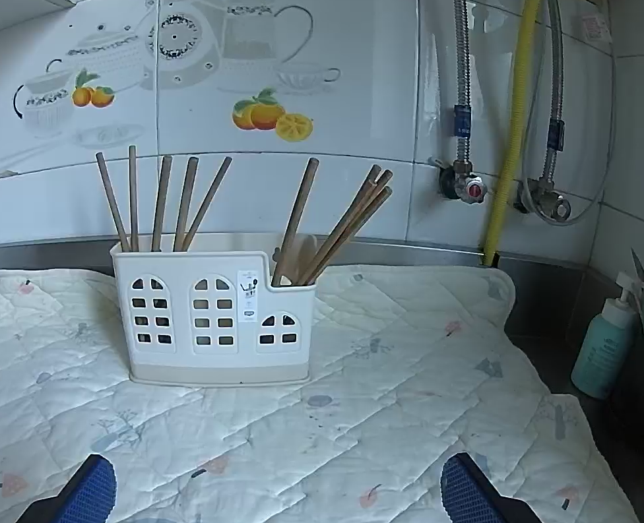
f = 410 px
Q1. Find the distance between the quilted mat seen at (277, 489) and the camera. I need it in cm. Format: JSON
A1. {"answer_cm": 26.7}

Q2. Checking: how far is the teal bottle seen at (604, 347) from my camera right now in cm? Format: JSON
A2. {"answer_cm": 41.2}

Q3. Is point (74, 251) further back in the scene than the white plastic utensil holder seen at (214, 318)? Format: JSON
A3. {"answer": true}

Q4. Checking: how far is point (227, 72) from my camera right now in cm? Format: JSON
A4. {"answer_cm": 47.1}

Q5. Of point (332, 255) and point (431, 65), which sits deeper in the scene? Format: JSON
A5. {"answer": "point (431, 65)"}

